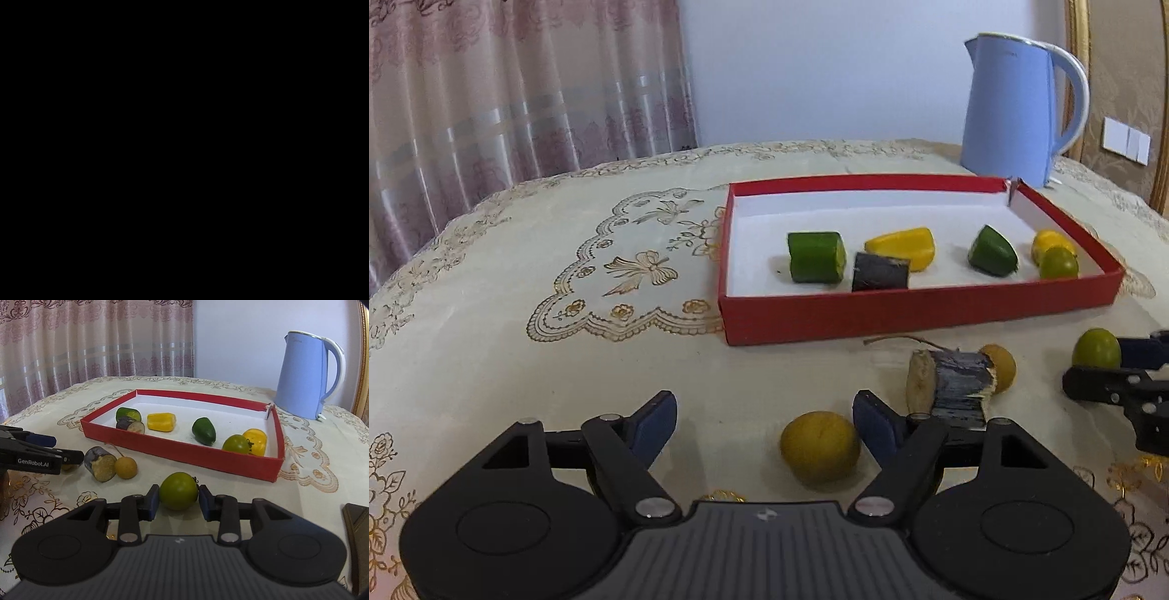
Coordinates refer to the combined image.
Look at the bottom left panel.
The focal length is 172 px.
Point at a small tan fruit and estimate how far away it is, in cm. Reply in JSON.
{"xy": [126, 467], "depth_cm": 18.4}
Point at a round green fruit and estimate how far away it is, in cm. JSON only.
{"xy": [179, 494], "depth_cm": 12.7}
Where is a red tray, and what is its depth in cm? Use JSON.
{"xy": [184, 454], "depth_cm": 20.7}
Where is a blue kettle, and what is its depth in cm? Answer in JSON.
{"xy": [304, 378], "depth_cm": 32.2}
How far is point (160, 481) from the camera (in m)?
0.191
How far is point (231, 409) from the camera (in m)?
0.340
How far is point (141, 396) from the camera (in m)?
0.402
